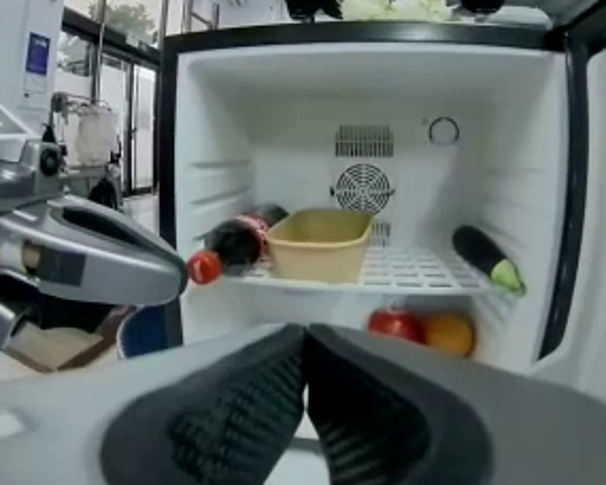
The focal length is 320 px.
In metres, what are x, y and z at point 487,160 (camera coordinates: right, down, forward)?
(0.251, -0.101, 0.388)

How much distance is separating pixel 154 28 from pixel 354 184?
19.813ft

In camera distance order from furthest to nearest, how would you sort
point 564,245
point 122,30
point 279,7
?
1. point 122,30
2. point 279,7
3. point 564,245

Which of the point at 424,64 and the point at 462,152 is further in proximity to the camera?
the point at 462,152

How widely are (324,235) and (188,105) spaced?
0.273 m

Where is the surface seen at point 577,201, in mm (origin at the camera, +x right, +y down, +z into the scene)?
(216, -22, 208)

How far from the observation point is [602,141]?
0.172 m

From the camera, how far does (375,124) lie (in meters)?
0.452

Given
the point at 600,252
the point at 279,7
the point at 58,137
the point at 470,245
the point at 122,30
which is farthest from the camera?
the point at 122,30

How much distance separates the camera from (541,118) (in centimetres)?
25.4

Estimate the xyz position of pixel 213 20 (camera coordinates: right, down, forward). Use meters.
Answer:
(-1.963, -4.617, 5.620)

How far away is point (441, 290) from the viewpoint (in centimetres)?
33.3

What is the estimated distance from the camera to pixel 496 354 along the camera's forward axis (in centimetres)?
36.8

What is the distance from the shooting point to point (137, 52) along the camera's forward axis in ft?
14.099

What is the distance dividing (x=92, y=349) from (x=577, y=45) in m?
2.186

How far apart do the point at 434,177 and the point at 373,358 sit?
427 mm

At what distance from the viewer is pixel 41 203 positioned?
17.4cm

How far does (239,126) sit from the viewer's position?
41.6 centimetres

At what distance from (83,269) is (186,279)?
5.6 centimetres

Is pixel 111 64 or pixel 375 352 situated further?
pixel 111 64

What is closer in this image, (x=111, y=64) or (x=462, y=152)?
(x=462, y=152)

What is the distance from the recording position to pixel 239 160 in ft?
1.425

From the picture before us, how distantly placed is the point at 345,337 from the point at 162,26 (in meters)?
6.521
